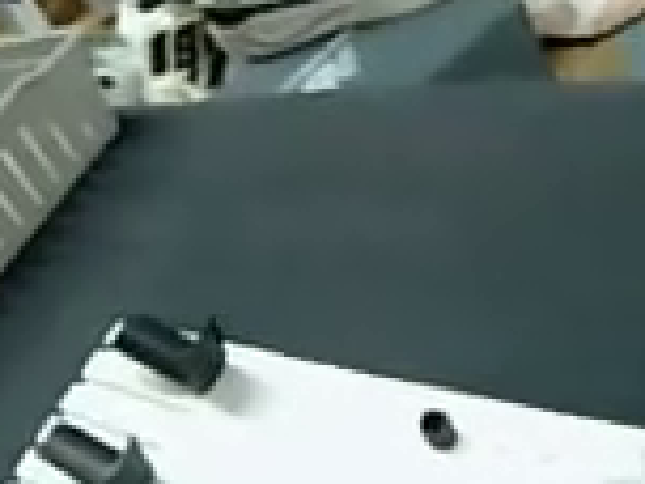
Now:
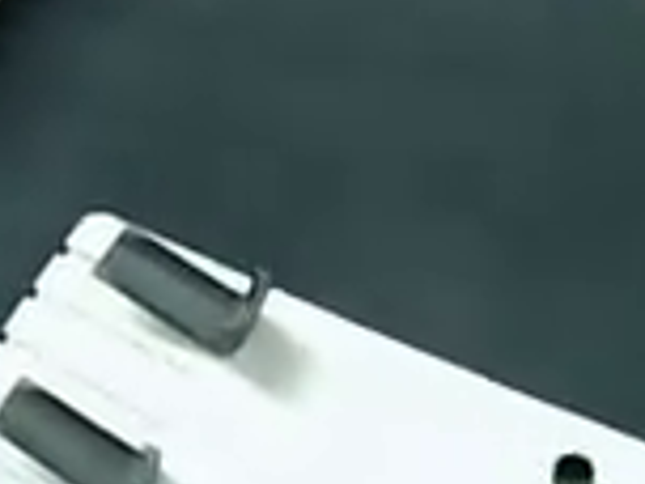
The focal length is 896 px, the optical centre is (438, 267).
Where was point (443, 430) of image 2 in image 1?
[351, 417]
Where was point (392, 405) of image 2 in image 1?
[316, 406]
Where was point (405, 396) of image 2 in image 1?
[325, 398]
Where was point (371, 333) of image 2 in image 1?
[311, 363]
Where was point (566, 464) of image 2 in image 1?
[428, 420]
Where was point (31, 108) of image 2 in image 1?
[87, 263]
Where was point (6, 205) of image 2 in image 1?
[67, 331]
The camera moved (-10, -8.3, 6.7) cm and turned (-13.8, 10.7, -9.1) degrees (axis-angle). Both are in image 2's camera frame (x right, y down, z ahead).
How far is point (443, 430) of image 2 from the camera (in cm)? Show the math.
In image 1: (351, 417)
Lens distortion: small
Corrected for the turn = (351, 417) rotated by (13.8, -10.7, 9.1) degrees = (172, 172)
Parallax in x = 172 - 443 = -271 px
Pixels from centre = 172 - 438 = -266 px
Depth = (focal length · move right - pixels from centre · move ahead) / parallax = (896 · (-10) - (-266) · 6.7) / (-271) = (-8960 - (-1782.2)) / (-271) = -7177.8 / (-271) = 26.5 cm
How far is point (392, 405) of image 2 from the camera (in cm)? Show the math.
In image 1: (316, 406)
Lens distortion: small
Corrected for the turn = (316, 406) rotated by (13.8, -10.7, 9.1) degrees = (136, 155)
Parallax in x = 136 - 392 = -256 px
Pixels from centre = 136 - 438 = -302 px
Depth = (focal length · move right - pixels from centre · move ahead) / parallax = (896 · (-10) - (-302) · 6.7) / (-256) = (-8960 - (-2023.4)) / (-256) = -6936.6 / (-256) = 27.1 cm
